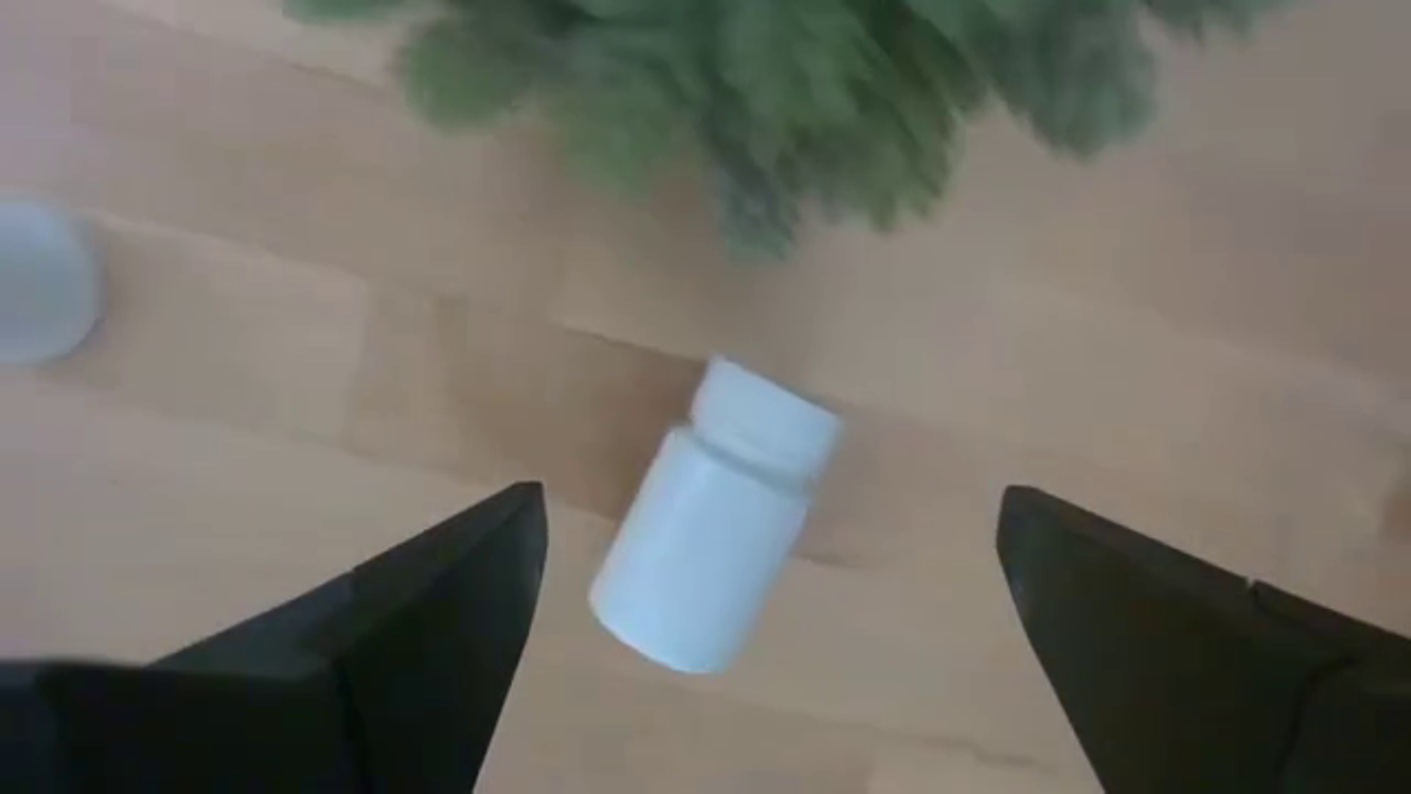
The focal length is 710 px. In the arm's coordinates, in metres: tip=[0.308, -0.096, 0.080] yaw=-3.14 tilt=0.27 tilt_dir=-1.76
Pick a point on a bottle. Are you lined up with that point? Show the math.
Bottle: pixel (717, 514)
Where the gripper would land: (736, 449)
Gap right in the picture ~ -0.004 m
Gap up in the picture ~ -0.015 m
Picture right, in the arm's axes = (cos(yaw), sin(yaw)) = (cos(-3.14), sin(-3.14)) = (-1.000, -0.002)
Picture up, in the arm's axes = (-sin(yaw), cos(yaw)) = (0.002, -1.000)
Move = gap right * picture right + gap up * picture up = -0.004 * (-1.000, -0.002) + (-0.015) * (0.002, -1.000) = (0.004, 0.015) m
New position = tip + move = (0.308, -0.096) + (0.004, 0.015) = (0.312, -0.081) m
Distance to move = sqrt(0.004**2 + 0.015**2) = 0.016 m
Lined up (within 0.02 m)? 0.016 < 0.02, so yes
